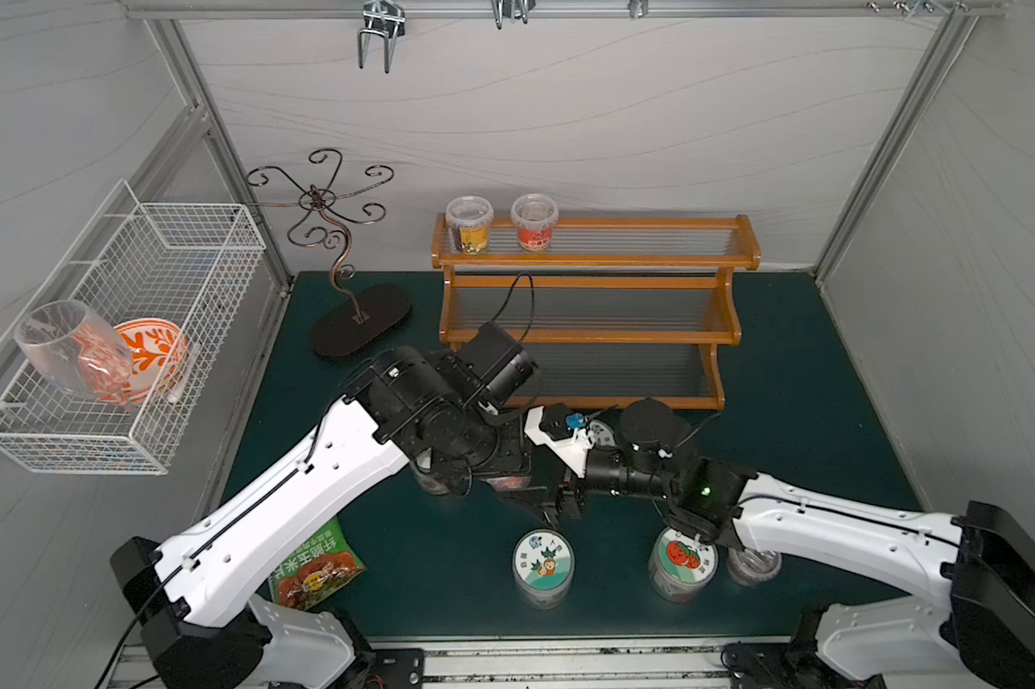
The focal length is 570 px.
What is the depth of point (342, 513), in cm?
45.3
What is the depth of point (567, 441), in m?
0.60
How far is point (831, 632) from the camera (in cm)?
63.6
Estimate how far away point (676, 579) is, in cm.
76.4
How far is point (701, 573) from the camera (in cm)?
76.1
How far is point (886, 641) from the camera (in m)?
0.56
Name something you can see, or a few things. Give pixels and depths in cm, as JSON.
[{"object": "small clear yellow seed container", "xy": [469, 217], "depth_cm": 82.4}, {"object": "small clear red seed container", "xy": [535, 215], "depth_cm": 83.5}, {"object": "jar with carrot lid", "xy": [543, 559], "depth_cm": 77.4}, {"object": "black metal jewelry stand", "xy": [338, 334], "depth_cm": 113.0}]
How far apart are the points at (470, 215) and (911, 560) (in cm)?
64.2
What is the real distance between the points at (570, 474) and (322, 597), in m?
0.43
